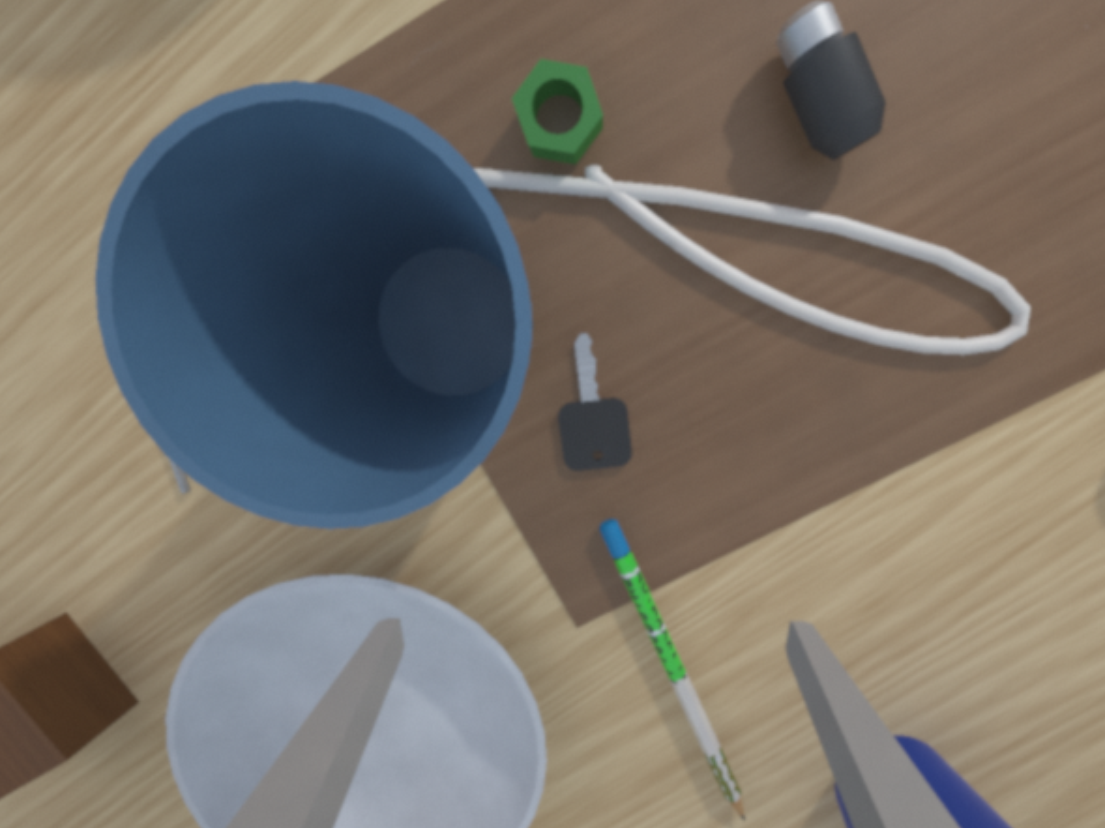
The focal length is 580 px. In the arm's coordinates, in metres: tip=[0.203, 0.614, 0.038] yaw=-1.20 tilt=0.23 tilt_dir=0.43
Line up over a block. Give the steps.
Block: at (51, 701)
Going straight down, the gripper lands at: (599, 480)
Gap right in the image ≈ -0.203 m
Gap up in the image ≈ -0.080 m
Image right, in the arm's axes = (cos(yaw), sin(yaw)) = (cos(-1.20), sin(-1.20)) = (0.362, -0.932)
Image up, in the arm's axes = (-sin(yaw), cos(yaw)) = (0.932, 0.362)
Move = gap right × image right + gap up × image up = -0.203 × (0.362, -0.932) + (-0.080) × (0.932, 0.362) = (-0.148, 0.160) m
New position = tip + move = (0.203, 0.614) + (-0.148, 0.160) = (0.055, 0.774) m
Distance to move = √((-0.148)² + 0.160²) = 0.218 m
Lined up before the move (within 0.02 m)? 0.218 ≥ 0.02, so no
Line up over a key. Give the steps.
Key: at (592, 422)
Going straight down, the gripper lands at: (599, 480)
Gap right in the image ≈ -0.003 m
Gap up in the image ≈ 0.024 m
Image right, in the arm's axes = (cos(yaw), sin(yaw)) = (cos(-1.20), sin(-1.20)) = (0.362, -0.932)
Image up, in the arm's axes = (-sin(yaw), cos(yaw)) = (0.932, 0.362)
Move = gap right × image right + gap up × image up = -0.003 × (0.362, -0.932) + 0.024 × (0.932, 0.362) = (0.021, 0.011) m
New position = tip + move = (0.203, 0.614) + (0.021, 0.011) = (0.224, 0.625) m
Distance to move = √(0.021² + 0.011²) = 0.024 m
Lined up before the move (within 0.02 m)? 0.024 ≥ 0.02, so no
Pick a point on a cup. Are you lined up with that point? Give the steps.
Cup: at (313, 304)
Going straight down, the gripper lands at: (599, 480)
Gap right in the image ≈ -0.084 m
Gap up in the image ≈ 0.064 m
Image right, in the arm's axes = (cos(yaw), sin(yaw)) = (cos(-1.20), sin(-1.20)) = (0.362, -0.932)
Image up, in the arm's axes = (-sin(yaw), cos(yaw)) = (0.932, 0.362)
Move = gap right × image right + gap up × image up = -0.084 × (0.362, -0.932) + 0.064 × (0.932, 0.362) = (0.029, 0.101) m
New position = tip + move = (0.203, 0.614) + (0.029, 0.101) = (0.232, 0.715) m
Distance to move = √(0.029² + 0.101²) = 0.105 m
Lined up (within 0.02 m)? 0.105 ≥ 0.02, so no
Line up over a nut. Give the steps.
Nut: at (545, 88)
Going straight down, the gripper lands at: (599, 480)
Gap right in the image ≈ -0.019 m
Gap up in the image ≈ 0.134 m
Image right, in the arm's axes = (cos(yaw), sin(yaw)) = (cos(-1.20), sin(-1.20)) = (0.362, -0.932)
Image up, in the arm's axes = (-sin(yaw), cos(yaw)) = (0.932, 0.362)
Move = gap right × image right + gap up × image up = -0.019 × (0.362, -0.932) + 0.134 × (0.932, 0.362) = (0.118, 0.066) m
New position = tip + move = (0.203, 0.614) + (0.118, 0.066) = (0.321, 0.680) m
Distance to move = √(0.118² + 0.066²) = 0.135 m
Lined up before the move (within 0.02 m)? 0.135 ≥ 0.02, so no
